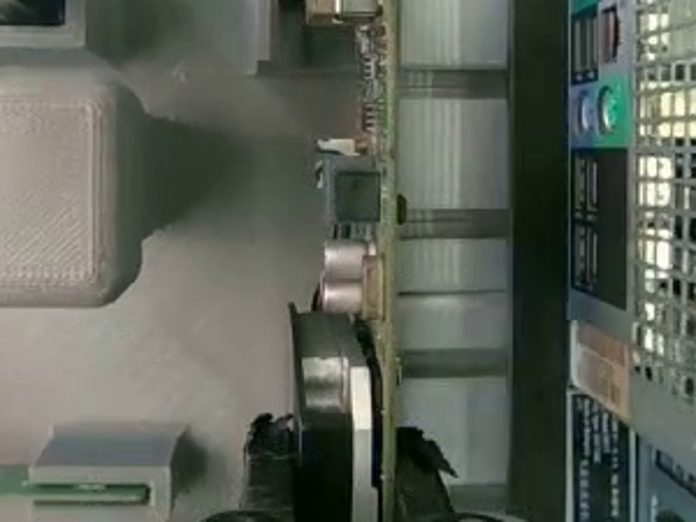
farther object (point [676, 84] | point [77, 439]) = point [77, 439]
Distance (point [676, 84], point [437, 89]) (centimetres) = 8.4
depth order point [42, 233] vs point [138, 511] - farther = point [138, 511]
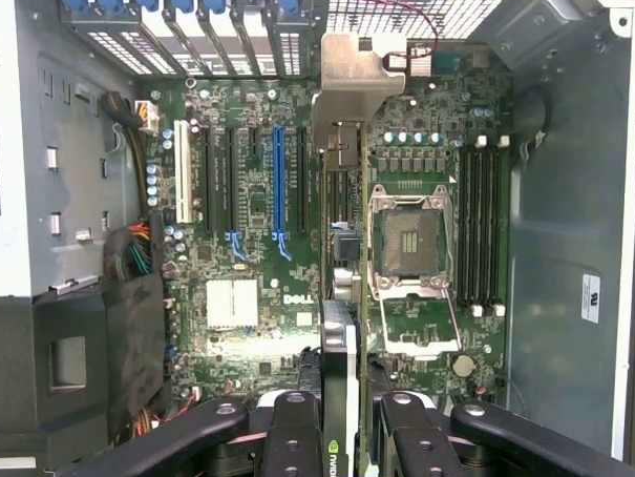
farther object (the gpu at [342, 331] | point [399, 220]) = point [399, 220]
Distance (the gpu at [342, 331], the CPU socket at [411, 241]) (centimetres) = 24.6
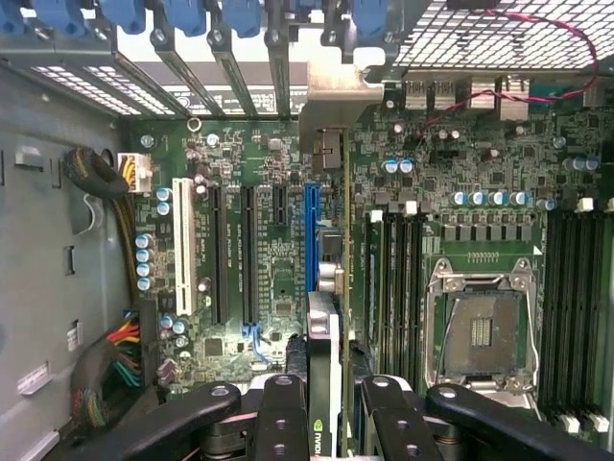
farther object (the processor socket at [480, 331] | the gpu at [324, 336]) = processor socket
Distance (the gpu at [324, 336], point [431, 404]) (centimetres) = 4.3
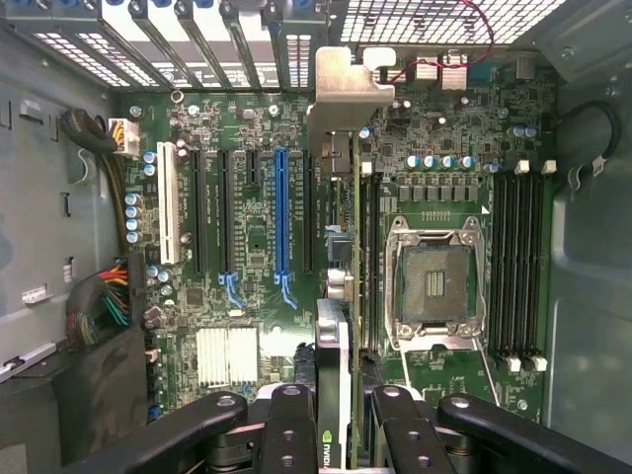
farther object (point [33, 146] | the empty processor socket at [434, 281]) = empty processor socket at [434, 281]
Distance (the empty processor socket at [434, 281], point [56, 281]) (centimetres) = 24.9
